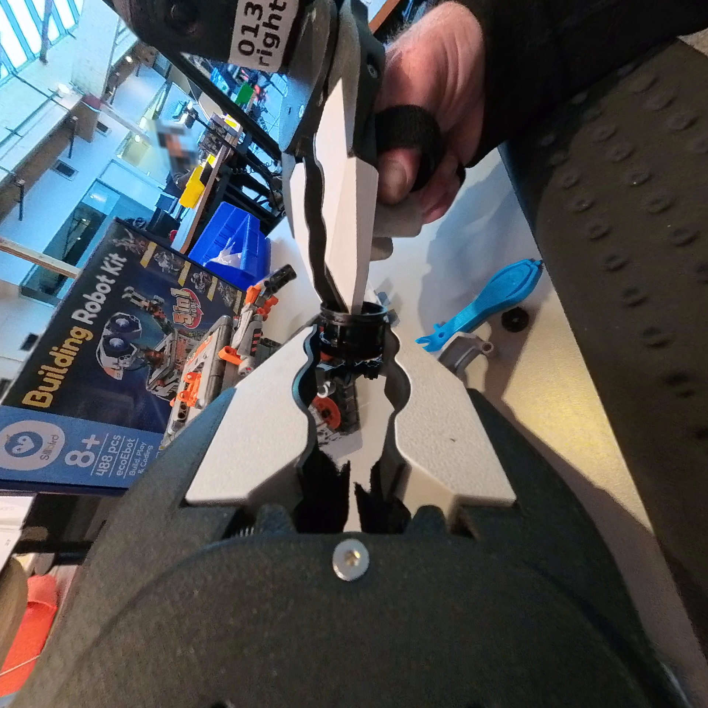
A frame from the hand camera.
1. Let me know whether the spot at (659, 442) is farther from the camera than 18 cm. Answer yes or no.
no
